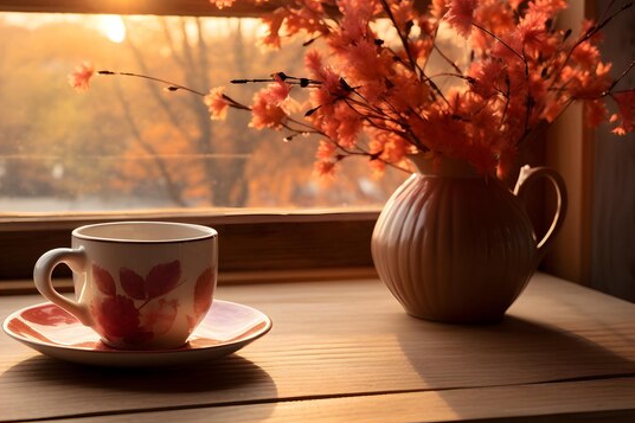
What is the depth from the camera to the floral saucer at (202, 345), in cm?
76.0
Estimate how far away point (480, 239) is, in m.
0.877
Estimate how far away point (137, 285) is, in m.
0.713
